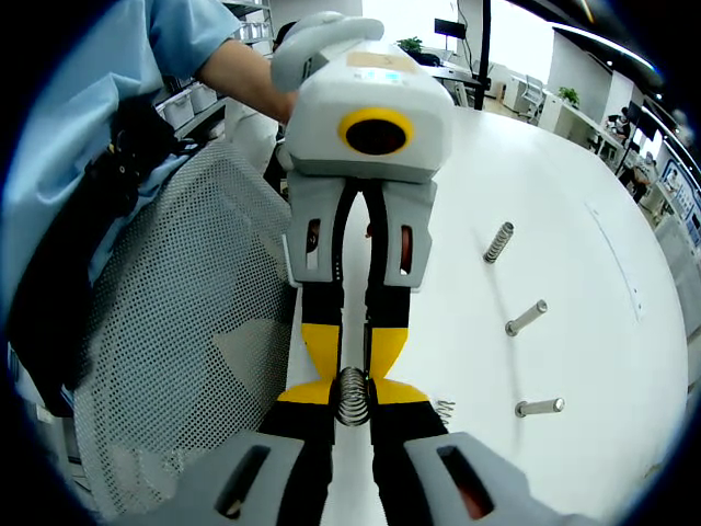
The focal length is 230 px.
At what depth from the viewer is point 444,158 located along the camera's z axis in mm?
89

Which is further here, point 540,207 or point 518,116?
point 518,116

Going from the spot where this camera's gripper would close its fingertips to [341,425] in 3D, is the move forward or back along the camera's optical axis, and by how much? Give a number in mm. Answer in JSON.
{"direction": "forward", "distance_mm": 37}

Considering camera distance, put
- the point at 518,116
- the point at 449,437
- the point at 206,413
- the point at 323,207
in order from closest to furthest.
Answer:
the point at 449,437, the point at 323,207, the point at 206,413, the point at 518,116

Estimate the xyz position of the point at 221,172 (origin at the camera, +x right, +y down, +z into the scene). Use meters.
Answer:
(-0.132, -0.098, 0.188)

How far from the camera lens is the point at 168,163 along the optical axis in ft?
0.452

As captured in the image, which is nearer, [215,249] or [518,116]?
[215,249]

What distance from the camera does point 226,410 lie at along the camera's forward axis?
0.514 ft

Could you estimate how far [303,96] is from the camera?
2.48 inches

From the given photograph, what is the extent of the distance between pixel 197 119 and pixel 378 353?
1.728 metres

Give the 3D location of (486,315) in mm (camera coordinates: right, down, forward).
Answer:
(135, 44, 205)

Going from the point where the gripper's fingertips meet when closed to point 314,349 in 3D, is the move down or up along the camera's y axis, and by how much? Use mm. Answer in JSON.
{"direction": "up", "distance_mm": 19}

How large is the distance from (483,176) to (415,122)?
0.346 metres

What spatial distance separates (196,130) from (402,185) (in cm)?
191.6

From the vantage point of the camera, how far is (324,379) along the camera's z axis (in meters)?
0.122

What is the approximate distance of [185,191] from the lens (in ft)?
0.521

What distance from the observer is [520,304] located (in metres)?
0.206

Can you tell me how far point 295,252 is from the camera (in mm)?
120

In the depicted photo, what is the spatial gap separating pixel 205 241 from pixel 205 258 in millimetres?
16

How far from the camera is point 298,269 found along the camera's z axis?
0.120 metres

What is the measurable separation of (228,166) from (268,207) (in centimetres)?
7.0

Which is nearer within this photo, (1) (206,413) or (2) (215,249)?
(1) (206,413)

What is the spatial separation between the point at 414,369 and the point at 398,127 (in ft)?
0.598

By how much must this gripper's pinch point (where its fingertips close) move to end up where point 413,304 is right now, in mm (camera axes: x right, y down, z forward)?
(53, -30, 93)

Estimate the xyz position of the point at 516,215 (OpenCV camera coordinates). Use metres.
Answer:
(0.243, -0.084, 0.278)

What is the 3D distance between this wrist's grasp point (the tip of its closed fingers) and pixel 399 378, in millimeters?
72

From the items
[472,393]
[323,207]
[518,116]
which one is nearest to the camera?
[323,207]
